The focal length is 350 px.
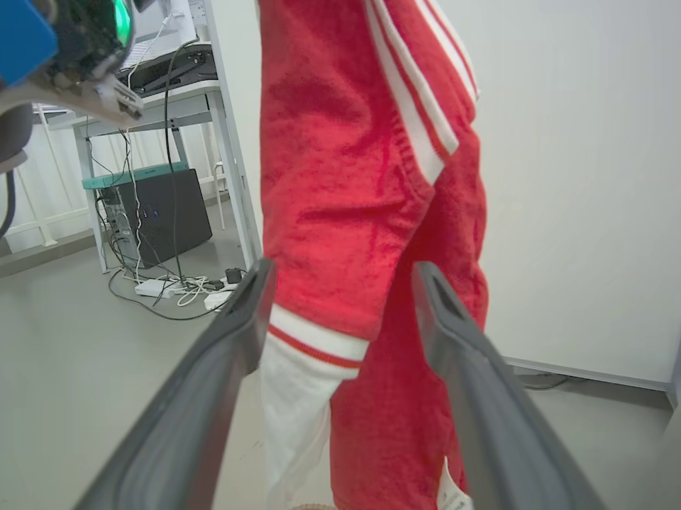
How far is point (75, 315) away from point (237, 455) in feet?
3.923

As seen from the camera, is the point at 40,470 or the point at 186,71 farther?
the point at 186,71

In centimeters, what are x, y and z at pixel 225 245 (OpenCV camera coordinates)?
(-72.8, -5.9, 220.8)

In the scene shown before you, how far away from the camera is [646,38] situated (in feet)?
1.531

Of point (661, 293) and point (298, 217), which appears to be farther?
point (661, 293)

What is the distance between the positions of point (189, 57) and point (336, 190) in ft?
3.891

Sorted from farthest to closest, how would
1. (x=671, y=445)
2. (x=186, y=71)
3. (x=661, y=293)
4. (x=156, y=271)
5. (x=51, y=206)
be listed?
(x=51, y=206) → (x=156, y=271) → (x=186, y=71) → (x=661, y=293) → (x=671, y=445)

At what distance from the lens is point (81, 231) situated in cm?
261.6

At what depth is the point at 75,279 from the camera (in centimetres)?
189.6

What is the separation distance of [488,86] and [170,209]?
184.5 centimetres

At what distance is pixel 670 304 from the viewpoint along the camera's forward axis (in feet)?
1.886

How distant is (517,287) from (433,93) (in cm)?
68.2

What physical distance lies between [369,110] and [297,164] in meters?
0.033

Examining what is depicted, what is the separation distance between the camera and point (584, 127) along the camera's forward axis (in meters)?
0.546

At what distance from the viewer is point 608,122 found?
1.729 ft

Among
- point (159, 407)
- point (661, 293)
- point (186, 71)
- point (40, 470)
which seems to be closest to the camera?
point (159, 407)

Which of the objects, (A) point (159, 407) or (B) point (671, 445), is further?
(B) point (671, 445)

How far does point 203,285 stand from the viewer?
4.928 ft

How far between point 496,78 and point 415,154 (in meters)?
0.591

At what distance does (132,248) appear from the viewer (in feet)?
6.050

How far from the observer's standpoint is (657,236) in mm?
549

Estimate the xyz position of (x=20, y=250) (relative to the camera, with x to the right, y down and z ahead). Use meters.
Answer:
(-2.190, -0.032, 2.327)

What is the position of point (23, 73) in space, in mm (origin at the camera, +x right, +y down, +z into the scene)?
(-80, -46, 84)
